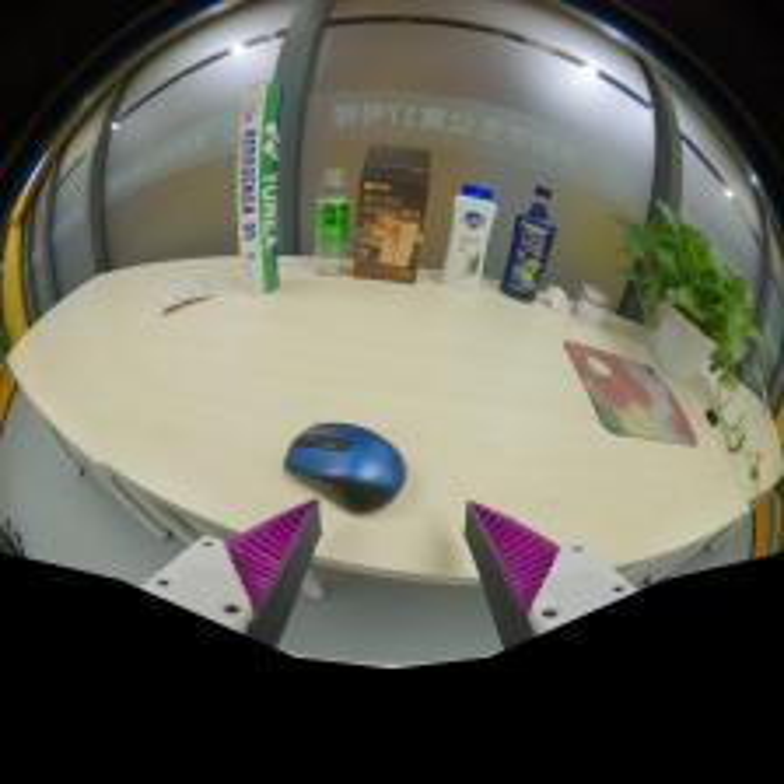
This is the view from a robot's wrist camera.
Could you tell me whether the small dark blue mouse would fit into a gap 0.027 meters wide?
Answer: Nope.
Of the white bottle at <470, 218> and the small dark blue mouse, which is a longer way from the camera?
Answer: The white bottle.
